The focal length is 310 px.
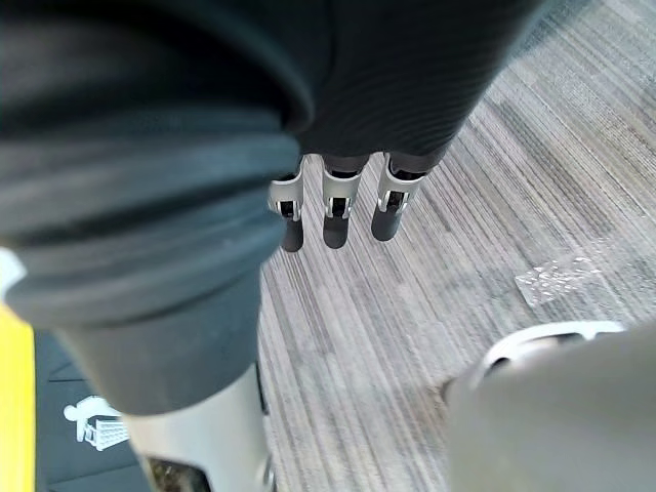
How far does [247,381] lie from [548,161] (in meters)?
0.65

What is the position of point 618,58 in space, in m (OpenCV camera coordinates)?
(0.522, -0.347, 0.520)

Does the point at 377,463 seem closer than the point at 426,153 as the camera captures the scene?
No

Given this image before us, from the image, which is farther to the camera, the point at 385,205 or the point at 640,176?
the point at 640,176

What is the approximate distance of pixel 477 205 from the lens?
0.55 metres

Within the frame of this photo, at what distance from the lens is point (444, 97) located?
0.07m

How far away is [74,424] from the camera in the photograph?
1.275 ft

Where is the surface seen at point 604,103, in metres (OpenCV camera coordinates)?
(0.482, -0.262, 0.512)

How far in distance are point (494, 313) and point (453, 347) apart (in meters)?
0.09

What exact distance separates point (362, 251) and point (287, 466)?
430 mm

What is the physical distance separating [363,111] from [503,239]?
546 millimetres

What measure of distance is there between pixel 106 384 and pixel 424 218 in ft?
1.95

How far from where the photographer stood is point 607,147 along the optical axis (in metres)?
0.49

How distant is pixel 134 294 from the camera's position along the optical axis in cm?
4.5

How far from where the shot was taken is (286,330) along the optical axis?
65.4cm

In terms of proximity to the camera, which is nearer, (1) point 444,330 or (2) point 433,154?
(2) point 433,154

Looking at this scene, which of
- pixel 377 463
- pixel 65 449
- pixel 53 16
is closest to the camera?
pixel 53 16

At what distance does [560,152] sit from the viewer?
52.1 cm

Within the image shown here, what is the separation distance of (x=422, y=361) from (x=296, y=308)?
0.883ft

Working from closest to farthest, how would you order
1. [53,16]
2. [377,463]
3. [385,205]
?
[53,16]
[385,205]
[377,463]

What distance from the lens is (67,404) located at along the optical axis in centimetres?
39.2

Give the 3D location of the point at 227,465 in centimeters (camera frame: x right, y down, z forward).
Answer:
(-1.8, 4.0, 6.0)

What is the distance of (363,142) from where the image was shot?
80mm
